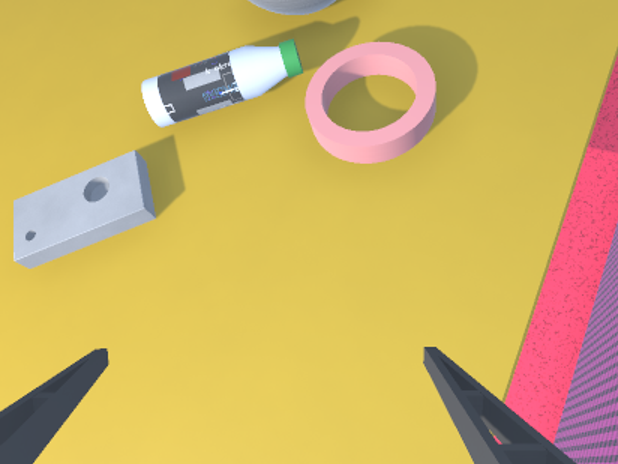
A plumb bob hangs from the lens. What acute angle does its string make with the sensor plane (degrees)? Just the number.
62
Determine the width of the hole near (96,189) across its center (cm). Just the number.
2.5
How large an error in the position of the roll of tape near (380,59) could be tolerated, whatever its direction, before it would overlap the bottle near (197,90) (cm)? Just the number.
1.6
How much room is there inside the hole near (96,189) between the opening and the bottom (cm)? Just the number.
1.0
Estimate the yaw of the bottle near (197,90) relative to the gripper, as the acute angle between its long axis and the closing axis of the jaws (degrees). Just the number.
10
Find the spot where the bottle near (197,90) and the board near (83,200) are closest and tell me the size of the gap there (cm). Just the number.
3.0
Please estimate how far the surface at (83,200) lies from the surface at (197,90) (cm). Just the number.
13.7
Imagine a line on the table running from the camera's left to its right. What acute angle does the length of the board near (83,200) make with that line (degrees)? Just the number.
17
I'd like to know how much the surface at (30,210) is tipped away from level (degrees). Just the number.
0
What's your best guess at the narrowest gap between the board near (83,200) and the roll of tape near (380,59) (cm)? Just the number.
15.2
